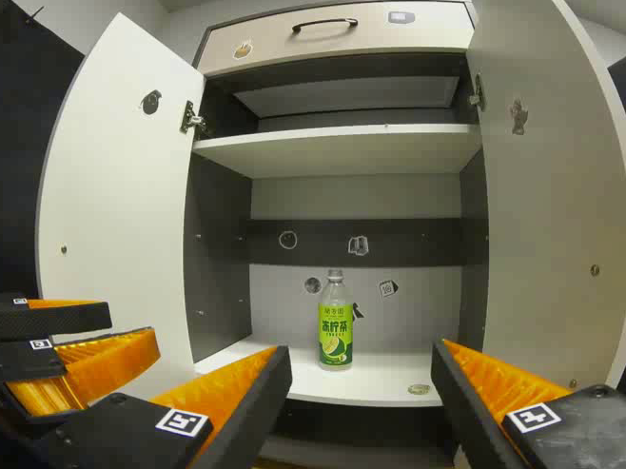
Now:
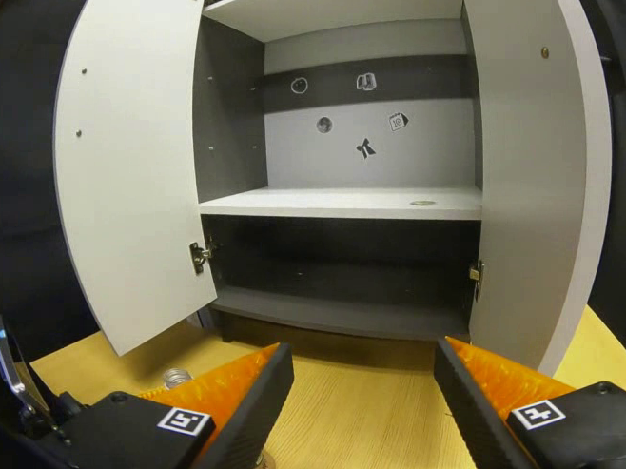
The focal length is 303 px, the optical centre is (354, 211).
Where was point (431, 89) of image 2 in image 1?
[423, 258]
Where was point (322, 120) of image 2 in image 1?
[311, 280]
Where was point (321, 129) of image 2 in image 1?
[309, 289]
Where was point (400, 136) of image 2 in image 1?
[388, 303]
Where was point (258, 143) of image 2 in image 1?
[243, 295]
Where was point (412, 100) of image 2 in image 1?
[403, 267]
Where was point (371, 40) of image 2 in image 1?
[368, 196]
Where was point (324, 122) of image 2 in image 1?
[313, 282]
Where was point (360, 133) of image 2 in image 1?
[348, 297]
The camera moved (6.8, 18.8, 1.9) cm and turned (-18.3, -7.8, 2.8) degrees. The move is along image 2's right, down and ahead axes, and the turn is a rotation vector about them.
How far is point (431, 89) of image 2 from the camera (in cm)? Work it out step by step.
Same point in image 1: (423, 258)
Lens distortion: too large to triangulate
Depth by eye ≈ 56.1 cm
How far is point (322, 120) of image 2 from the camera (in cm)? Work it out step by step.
Same point in image 1: (311, 280)
Lens distortion: too large to triangulate
Depth by eye ≈ 63.7 cm
